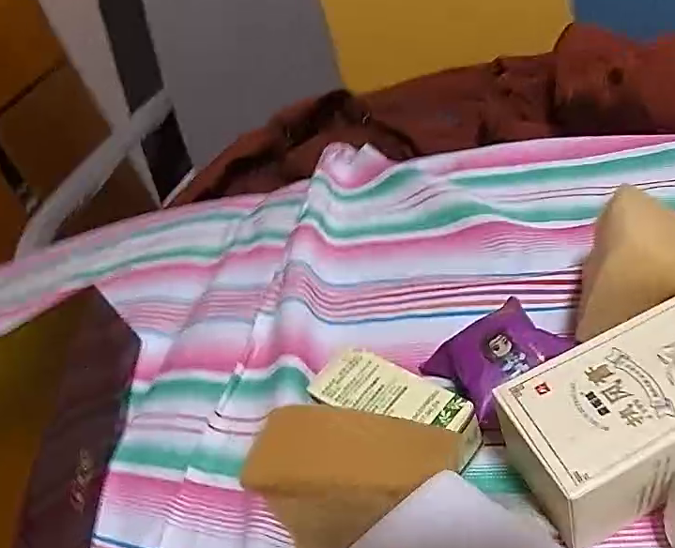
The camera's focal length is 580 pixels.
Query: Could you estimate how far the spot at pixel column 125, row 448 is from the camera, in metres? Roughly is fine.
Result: 0.31
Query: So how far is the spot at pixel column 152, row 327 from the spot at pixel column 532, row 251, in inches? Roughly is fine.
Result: 10
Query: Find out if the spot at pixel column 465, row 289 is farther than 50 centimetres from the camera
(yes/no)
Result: No
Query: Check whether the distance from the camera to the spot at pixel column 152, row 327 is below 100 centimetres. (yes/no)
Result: Yes
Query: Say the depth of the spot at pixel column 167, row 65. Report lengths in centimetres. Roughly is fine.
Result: 106
